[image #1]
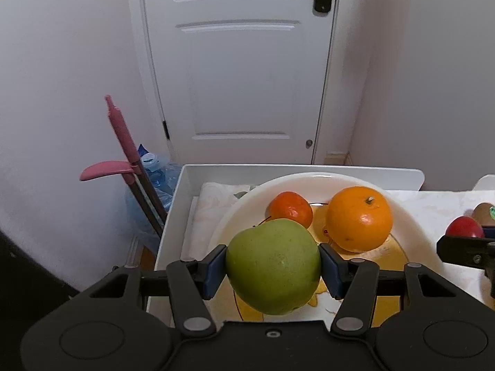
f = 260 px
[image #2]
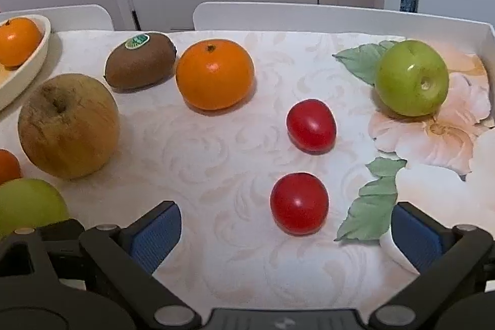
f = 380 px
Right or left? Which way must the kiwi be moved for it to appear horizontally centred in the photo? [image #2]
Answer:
right
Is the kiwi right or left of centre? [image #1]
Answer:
right
